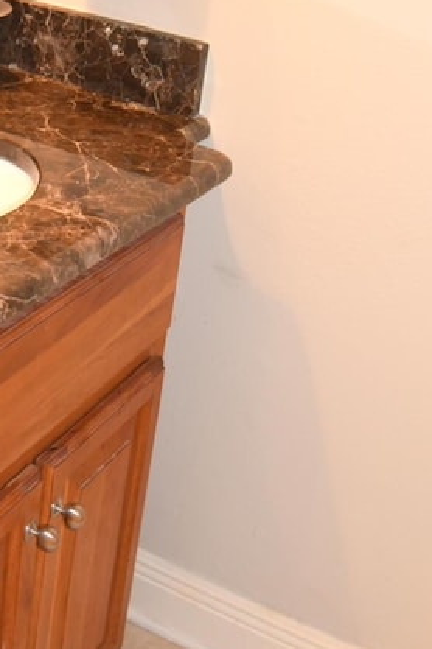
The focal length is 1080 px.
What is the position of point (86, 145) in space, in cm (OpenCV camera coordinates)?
(-17, -23, 140)

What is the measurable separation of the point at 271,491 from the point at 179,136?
0.61 meters

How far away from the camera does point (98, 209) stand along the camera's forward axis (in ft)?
4.01

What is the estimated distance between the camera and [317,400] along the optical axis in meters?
1.69

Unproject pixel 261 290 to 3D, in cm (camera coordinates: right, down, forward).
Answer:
(7, -5, 165)

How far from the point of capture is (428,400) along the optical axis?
5.30 feet

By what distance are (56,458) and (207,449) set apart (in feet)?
1.81

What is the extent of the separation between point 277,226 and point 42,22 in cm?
48

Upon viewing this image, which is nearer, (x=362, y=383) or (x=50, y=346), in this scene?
(x=50, y=346)

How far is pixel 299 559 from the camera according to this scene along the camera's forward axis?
71.5 inches

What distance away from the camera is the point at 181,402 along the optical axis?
179 cm

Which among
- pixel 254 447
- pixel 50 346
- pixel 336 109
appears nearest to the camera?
pixel 50 346

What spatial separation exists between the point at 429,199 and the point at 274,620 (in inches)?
30.8

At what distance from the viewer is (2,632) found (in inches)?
51.7

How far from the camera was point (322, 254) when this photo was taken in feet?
5.21

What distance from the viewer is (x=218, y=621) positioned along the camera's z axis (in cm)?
192

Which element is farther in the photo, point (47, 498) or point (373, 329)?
point (373, 329)

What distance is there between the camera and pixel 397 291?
1.56m

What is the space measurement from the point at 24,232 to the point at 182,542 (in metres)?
0.90

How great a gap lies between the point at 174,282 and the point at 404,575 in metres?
0.61

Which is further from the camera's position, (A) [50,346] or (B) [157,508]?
(B) [157,508]

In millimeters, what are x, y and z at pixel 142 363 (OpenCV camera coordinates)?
(-101, 51, 1484)

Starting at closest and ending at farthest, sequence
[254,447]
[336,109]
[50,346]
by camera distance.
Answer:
[50,346], [336,109], [254,447]
